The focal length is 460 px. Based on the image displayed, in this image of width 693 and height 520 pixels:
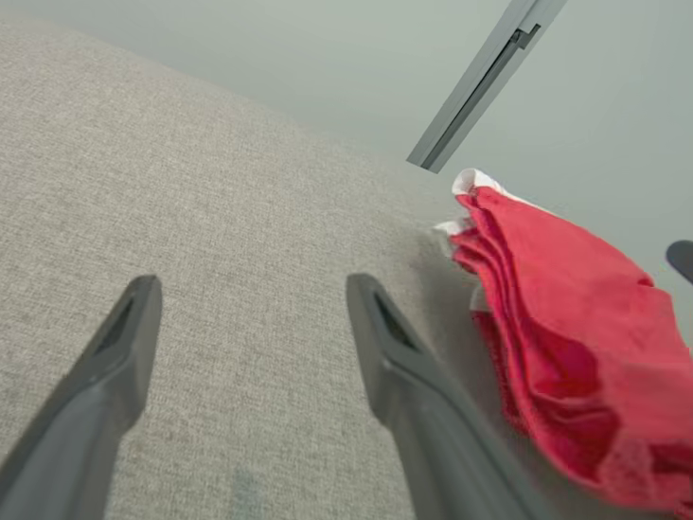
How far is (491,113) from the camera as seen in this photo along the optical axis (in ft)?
2.51

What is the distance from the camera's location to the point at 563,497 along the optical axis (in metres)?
0.21

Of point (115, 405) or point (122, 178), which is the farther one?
point (122, 178)

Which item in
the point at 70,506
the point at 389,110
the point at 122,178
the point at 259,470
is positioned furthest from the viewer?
the point at 389,110

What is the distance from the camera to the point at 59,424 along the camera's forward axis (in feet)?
0.20

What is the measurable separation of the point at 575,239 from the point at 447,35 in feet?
1.60

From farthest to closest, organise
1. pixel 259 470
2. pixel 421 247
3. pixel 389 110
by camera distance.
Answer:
pixel 389 110, pixel 421 247, pixel 259 470

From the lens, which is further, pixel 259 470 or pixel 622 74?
pixel 622 74

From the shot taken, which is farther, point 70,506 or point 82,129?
point 82,129

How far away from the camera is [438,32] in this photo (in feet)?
2.19

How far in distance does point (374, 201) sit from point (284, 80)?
41.8 centimetres

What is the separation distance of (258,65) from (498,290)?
0.55 m

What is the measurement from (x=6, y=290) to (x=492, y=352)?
0.23 meters

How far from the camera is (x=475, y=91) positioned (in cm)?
74.6

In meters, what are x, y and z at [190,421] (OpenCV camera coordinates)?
(-0.053, 0.056, 0.154)

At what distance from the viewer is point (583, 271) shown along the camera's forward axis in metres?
0.27

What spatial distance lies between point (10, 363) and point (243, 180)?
0.17m

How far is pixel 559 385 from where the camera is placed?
0.710 feet

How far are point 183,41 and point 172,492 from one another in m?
0.64

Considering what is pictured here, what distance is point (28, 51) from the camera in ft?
0.92

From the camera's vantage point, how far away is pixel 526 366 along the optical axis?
0.21 m

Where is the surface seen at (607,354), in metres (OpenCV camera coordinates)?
(0.109, 0.040, 0.216)

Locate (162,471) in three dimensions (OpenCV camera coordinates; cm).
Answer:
(-5.7, 6.7, 13.9)
